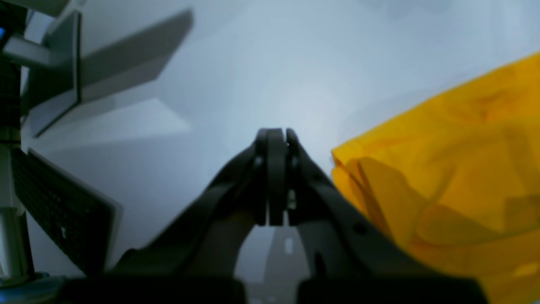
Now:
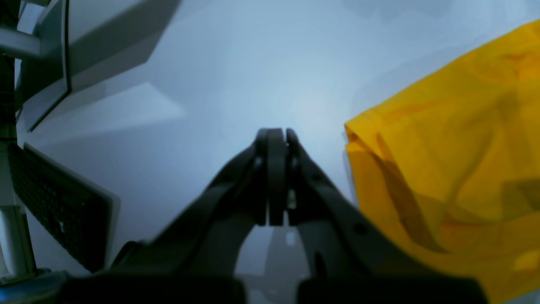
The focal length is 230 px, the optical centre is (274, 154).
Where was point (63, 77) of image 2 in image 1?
[73, 88]
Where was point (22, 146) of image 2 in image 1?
[26, 151]
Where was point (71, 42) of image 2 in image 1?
[83, 56]
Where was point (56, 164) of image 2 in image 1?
[60, 171]
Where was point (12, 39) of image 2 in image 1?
[22, 48]
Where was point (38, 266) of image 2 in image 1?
[36, 269]
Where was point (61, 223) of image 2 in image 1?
[63, 228]
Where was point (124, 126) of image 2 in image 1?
[131, 138]
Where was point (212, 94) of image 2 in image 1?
[217, 113]
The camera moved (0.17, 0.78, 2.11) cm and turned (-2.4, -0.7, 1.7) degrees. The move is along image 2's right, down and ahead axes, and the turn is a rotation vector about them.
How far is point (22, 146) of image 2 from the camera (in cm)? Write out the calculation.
Match in image 1: (26, 151)
Lens distortion: too large to triangulate
Estimated depth ≈ 56.8 cm
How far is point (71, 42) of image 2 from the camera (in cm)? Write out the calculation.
Match in image 1: (83, 56)
Lens distortion: small
With the camera's turn undone = (83, 56) rotated by (2.4, 0.7, -1.7) degrees = (81, 51)
Shift in x = 81 − 71 = 10 px
Pixels from centre = 81 − 274 = -193 px
Depth = (focal length × move right − pixels from centre × move ahead) ÷ shift = (230 × 0.17 − (-193) × 2.11) ÷ 10 = (39.1 − (-407.23)) ÷ 10 = 446.33 ÷ 10 = 44.6 cm
